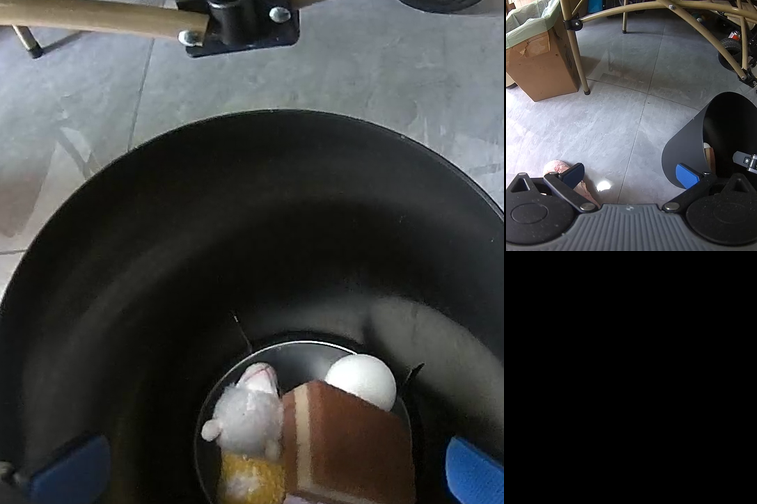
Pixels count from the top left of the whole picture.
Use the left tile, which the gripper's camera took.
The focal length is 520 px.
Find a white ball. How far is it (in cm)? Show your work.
Pixel: (362, 381)
Edge pixels: (334, 362), (396, 391)
Size in the image = sqrt((396 - 334)^2 + (391 - 362)^2) = 68 px
Physical size: about 5.2 cm
Distance = focal length * physical size / size in the image = 520 * 5.2 / 68 = 39.8 cm
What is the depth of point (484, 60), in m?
0.566
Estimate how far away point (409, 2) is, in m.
0.591
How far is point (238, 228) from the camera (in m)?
0.261
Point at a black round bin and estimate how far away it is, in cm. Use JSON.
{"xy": [112, 314], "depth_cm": 24.9}
